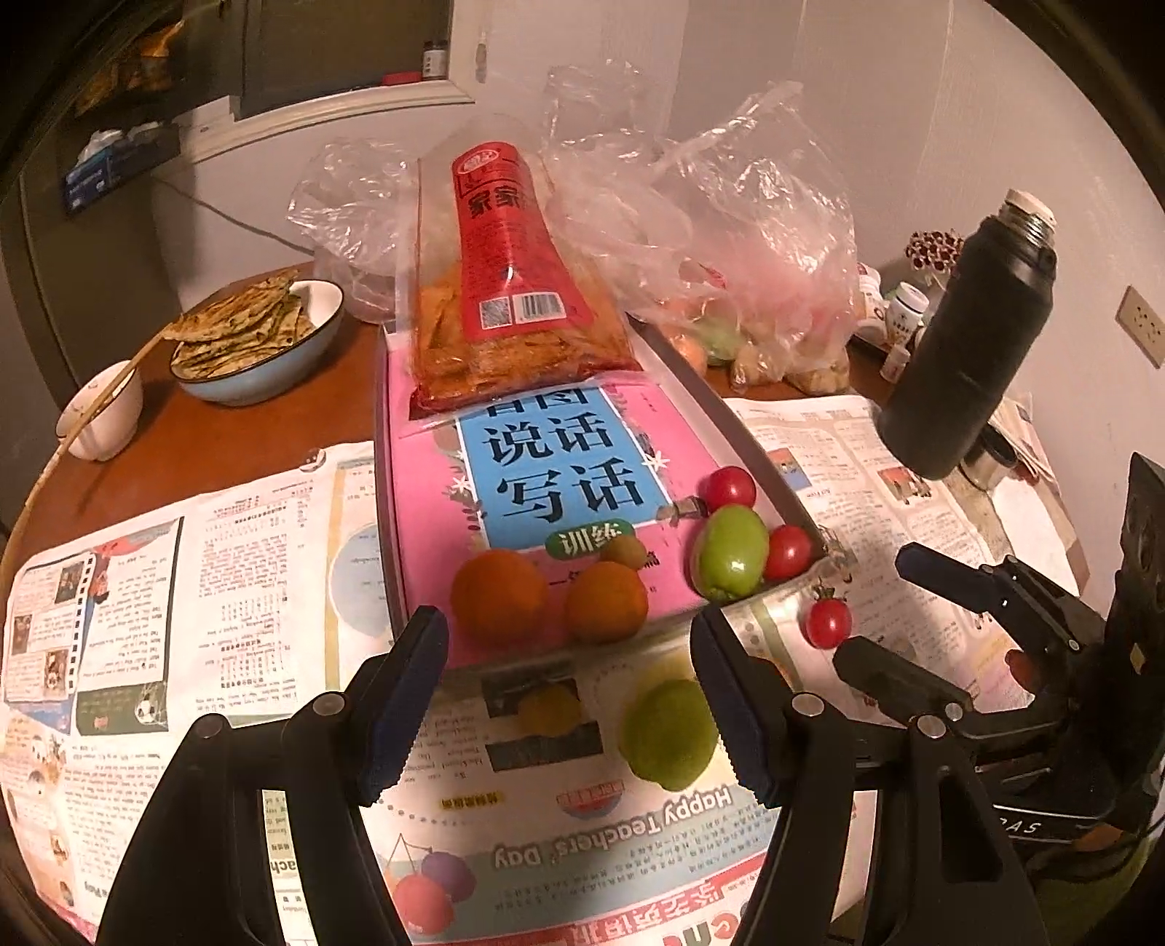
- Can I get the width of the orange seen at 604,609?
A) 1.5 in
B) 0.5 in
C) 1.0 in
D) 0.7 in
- A
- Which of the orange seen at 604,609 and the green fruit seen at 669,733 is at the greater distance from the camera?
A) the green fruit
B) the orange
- B
